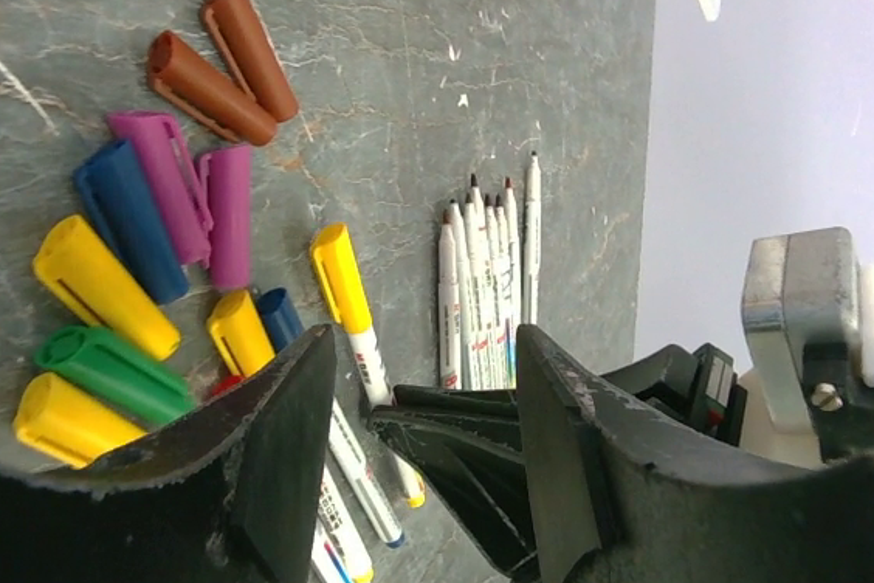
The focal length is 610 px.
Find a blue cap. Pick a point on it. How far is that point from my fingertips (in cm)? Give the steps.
Where the fingertips would meet: pixel (423, 336), depth ≈ 14.9 cm
Blue cap: pixel (110, 185), depth ≈ 14.1 cm
Forward = object depth - fingertip depth = 14.1 - 14.9 = -0.8 cm
Right of the fingertips ≈ -7.3 cm
Down from the fingertips ≈ -3.6 cm
Straight-line distance = √(forward² + right² + down²) = √((-0.8)² + (-7.3)² + (-3.6)²) = 8.2 cm
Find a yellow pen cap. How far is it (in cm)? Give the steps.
Position in the image: (76, 267)
Edges: (48, 233), (151, 355)
Apparent size = √((151 - 48)² + (355 - 233)²) = 160 px
True size ≈ 3.7 cm
Distance from the camera = focal length × true size / apparent size = 610 × 3.7 / 160 = 14.1 cm
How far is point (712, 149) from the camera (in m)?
0.742
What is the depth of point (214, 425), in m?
0.085
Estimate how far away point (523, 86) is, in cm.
38.1
